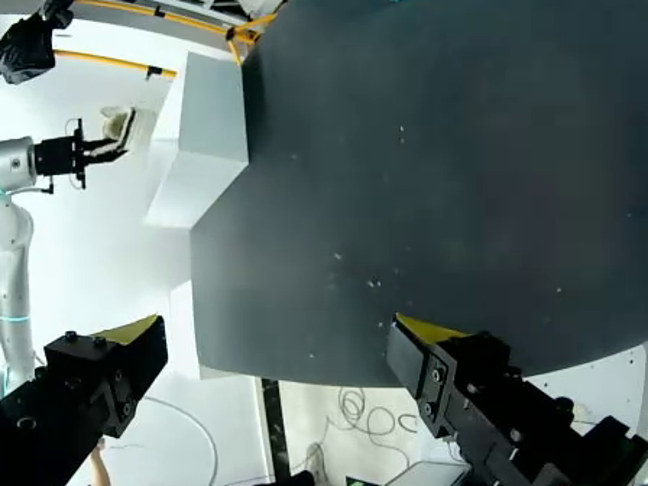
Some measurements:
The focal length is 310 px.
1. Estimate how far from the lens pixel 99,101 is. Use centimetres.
133.2 cm
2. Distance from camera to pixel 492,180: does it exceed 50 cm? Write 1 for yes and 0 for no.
0
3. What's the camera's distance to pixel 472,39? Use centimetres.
22.0 cm
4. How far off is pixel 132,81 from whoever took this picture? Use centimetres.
148.2 cm
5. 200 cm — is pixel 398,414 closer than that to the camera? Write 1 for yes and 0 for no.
1
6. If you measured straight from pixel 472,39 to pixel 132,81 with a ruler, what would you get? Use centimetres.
204.2 cm
